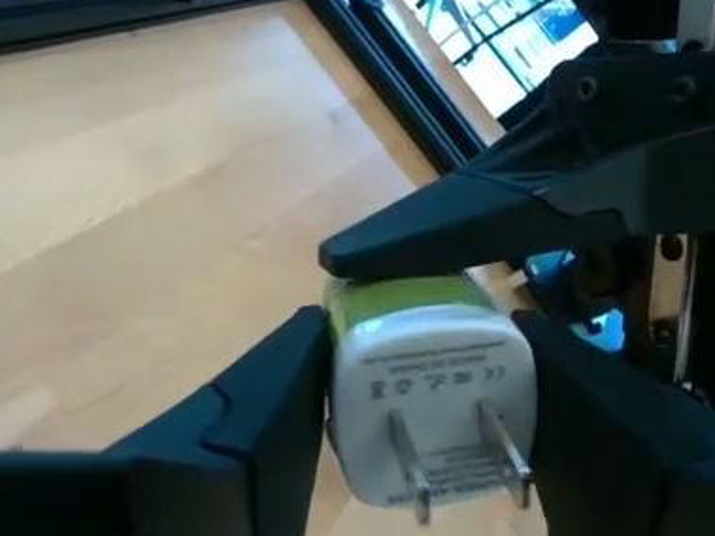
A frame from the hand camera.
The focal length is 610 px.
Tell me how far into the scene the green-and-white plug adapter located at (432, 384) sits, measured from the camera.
I'd estimate 8.7 cm.

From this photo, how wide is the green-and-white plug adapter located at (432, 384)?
Looks like 3.0 cm.

